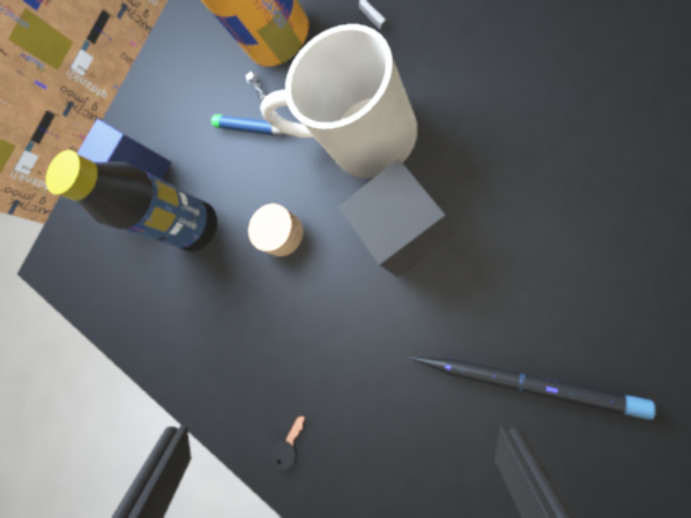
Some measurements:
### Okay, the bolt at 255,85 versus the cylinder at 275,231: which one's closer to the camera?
The cylinder sits closer.

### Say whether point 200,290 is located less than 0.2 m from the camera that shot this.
No.

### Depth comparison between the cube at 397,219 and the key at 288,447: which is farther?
Probably the key.

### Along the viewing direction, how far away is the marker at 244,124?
0.373 m.

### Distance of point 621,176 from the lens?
About 0.265 m.

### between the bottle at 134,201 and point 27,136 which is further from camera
Point 27,136 is the more distant one.

